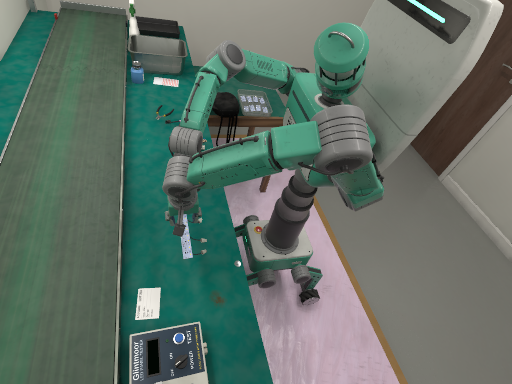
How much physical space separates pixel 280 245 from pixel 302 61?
7.841 feet

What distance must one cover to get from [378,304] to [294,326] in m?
0.57

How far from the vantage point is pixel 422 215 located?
249.7 cm

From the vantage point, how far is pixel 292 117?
1.09 meters

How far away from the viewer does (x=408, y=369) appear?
163.8cm

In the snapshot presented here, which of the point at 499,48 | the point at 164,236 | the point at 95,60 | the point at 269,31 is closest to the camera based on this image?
the point at 164,236

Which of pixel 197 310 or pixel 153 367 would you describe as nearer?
pixel 153 367

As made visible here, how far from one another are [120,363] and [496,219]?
2.81 m

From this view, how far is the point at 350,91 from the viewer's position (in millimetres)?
873

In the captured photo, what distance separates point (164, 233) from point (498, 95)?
2712 mm

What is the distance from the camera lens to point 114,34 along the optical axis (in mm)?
1869

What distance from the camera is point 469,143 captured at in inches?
102.04

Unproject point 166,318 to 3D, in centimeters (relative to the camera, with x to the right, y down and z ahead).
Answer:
(-25.0, 35.3, 85.3)

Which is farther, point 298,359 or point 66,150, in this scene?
point 298,359

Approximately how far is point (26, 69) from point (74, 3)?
764 millimetres

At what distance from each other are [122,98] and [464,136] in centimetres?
271.3

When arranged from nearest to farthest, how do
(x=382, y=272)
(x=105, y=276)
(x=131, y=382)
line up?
(x=131, y=382) → (x=105, y=276) → (x=382, y=272)

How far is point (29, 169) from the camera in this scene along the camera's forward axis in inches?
41.97

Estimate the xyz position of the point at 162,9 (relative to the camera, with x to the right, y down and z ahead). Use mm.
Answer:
(-769, -1500, 2513)

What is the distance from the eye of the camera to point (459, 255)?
2.28 m

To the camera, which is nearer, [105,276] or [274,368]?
[105,276]

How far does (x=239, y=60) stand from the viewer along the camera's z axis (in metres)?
0.96

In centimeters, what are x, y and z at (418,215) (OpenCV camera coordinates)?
(132.2, 19.1, 248.7)
